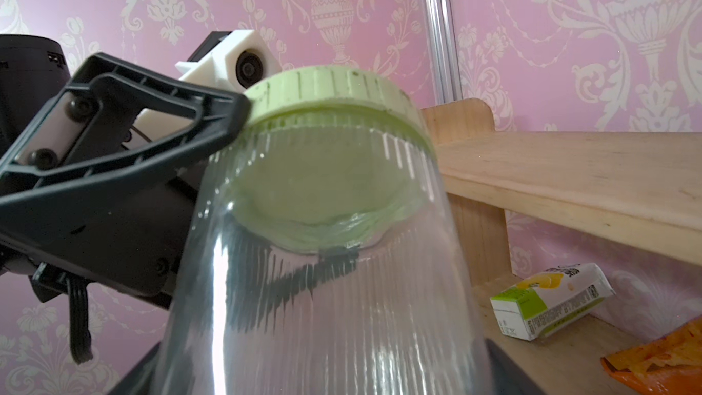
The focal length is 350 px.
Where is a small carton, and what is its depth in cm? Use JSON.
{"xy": [557, 294], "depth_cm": 40.4}
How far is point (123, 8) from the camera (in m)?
0.532
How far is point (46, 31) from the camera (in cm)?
50.7
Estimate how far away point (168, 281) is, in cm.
15.0
